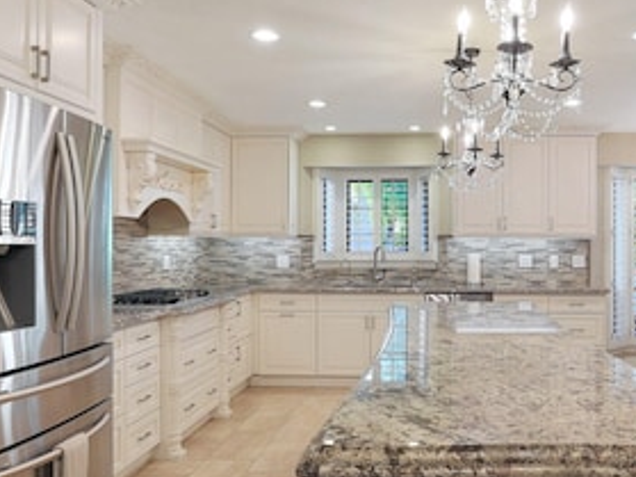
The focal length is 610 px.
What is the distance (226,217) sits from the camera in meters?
6.14

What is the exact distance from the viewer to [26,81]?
248 cm

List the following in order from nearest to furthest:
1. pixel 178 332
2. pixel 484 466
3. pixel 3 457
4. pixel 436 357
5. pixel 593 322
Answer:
1. pixel 484 466
2. pixel 436 357
3. pixel 3 457
4. pixel 178 332
5. pixel 593 322

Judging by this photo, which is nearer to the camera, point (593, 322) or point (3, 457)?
point (3, 457)

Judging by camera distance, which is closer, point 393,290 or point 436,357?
point 436,357

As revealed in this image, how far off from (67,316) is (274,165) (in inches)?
154

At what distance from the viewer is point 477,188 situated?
590cm

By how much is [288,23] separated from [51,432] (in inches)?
90.3

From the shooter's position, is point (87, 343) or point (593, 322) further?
point (593, 322)

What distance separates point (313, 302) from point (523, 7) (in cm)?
436

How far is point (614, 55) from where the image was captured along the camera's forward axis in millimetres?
3679

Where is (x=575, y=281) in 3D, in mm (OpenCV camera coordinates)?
(2725, 458, 6019)

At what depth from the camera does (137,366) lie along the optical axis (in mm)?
3737

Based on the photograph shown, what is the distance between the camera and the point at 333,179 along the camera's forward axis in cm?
668

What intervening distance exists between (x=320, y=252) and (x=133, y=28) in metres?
3.46

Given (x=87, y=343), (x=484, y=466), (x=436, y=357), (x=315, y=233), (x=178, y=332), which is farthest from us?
(x=315, y=233)

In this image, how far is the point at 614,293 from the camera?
6229 mm

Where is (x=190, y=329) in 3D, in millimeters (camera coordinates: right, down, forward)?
(-841, 638, 4376)

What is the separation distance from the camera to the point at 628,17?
9.99 feet

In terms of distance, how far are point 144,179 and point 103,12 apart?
54.6 inches

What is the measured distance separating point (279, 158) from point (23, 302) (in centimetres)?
407

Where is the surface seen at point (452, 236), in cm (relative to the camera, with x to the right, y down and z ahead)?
(143, -2, 617)

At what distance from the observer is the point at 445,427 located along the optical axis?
1.08 metres
